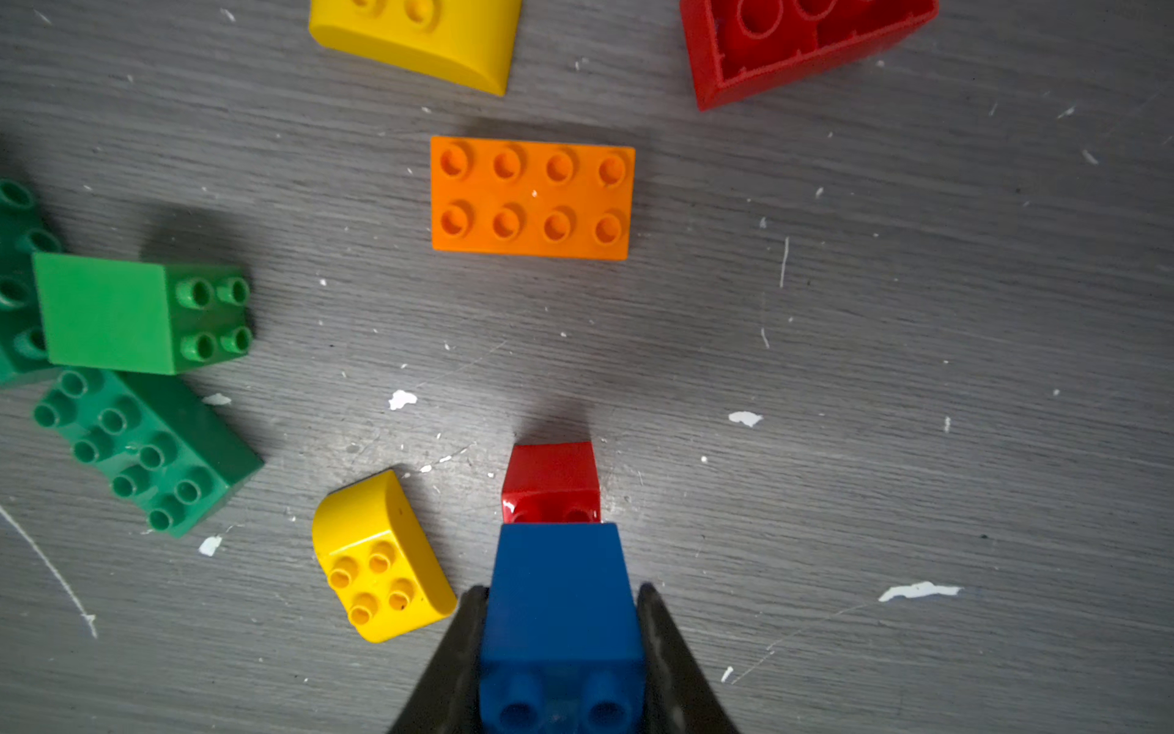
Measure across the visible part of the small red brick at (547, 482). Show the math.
Physical span ~ 3.1 cm
Opposite edges: (503, 483), (598, 482)
Apparent span = sqrt((598 - 503)**2 + (483 - 482)**2) = 95 px
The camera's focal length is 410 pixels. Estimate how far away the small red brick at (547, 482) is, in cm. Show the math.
Depth = focal length * physical span / apparent span = 410 * 3.1 / 95 = 13.4 cm
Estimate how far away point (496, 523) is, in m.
0.169
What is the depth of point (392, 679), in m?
0.185
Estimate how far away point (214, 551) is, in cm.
17.3
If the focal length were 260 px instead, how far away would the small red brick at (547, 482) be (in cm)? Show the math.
Depth = focal length * physical span / apparent span = 260 * 3.1 / 95 = 8.5 cm
